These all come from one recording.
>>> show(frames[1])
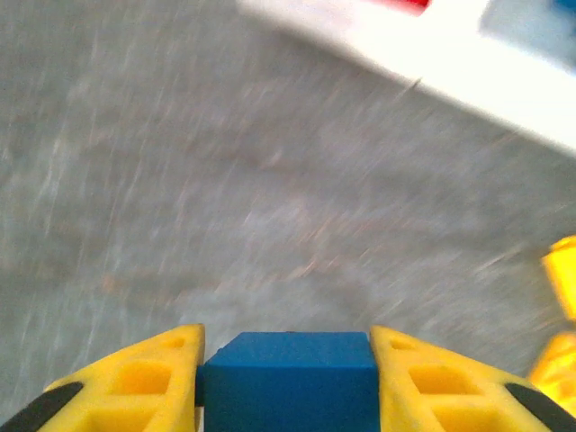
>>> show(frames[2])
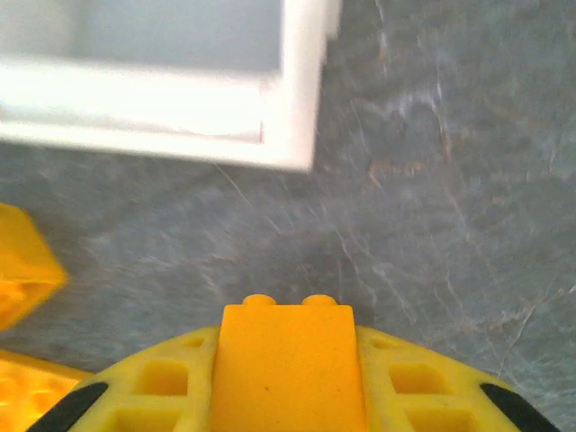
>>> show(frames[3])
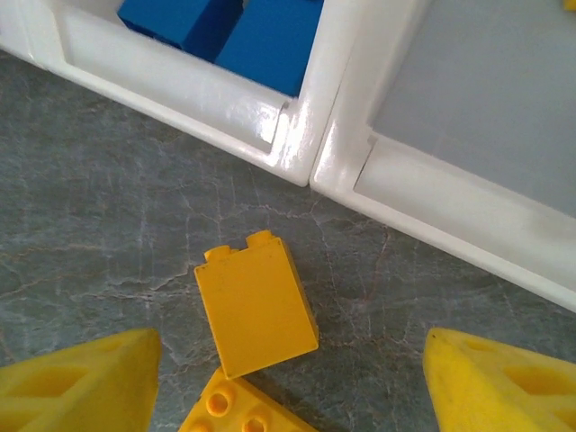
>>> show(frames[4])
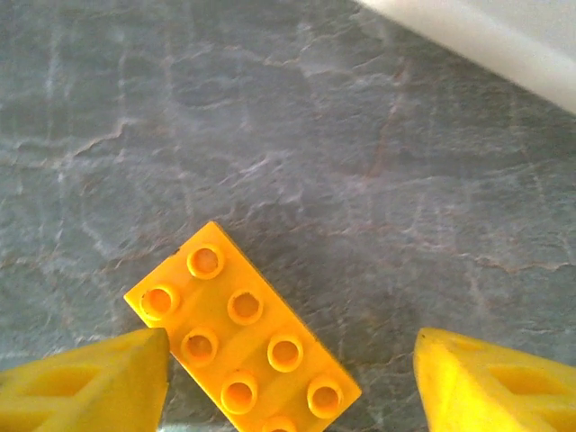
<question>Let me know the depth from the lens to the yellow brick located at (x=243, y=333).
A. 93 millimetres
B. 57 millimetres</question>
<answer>A</answer>
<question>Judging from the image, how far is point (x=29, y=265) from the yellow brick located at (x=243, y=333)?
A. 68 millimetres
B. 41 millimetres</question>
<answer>A</answer>
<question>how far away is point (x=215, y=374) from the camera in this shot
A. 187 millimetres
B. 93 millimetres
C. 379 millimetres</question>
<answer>B</answer>
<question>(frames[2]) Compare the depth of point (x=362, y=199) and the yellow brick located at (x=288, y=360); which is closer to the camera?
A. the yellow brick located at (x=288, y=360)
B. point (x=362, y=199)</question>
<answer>A</answer>
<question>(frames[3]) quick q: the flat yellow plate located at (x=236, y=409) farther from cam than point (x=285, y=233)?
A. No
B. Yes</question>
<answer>A</answer>
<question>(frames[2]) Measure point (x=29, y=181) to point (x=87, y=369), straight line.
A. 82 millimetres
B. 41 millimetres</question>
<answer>A</answer>
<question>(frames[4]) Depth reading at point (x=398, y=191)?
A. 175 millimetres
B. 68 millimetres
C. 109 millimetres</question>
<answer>C</answer>
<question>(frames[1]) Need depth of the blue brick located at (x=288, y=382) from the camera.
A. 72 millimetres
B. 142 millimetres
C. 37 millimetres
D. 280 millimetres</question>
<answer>A</answer>
